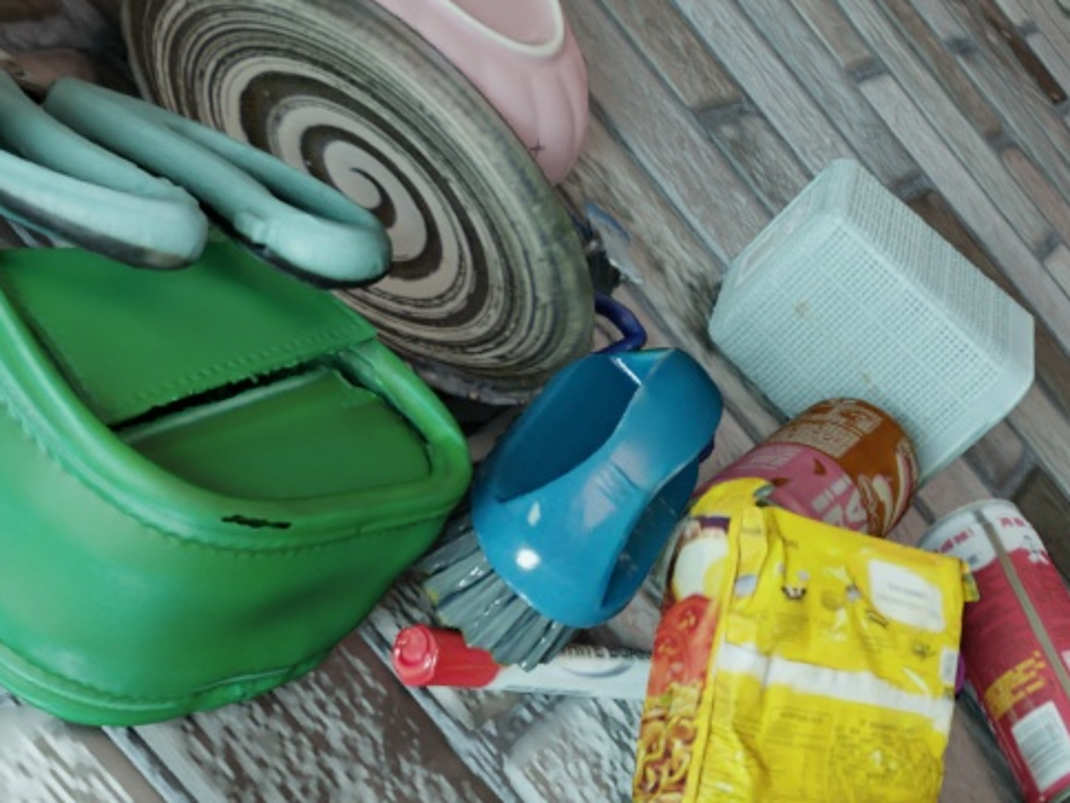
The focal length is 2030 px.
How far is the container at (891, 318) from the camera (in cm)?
85.3
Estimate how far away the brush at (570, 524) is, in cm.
57.3
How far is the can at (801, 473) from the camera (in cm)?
71.8
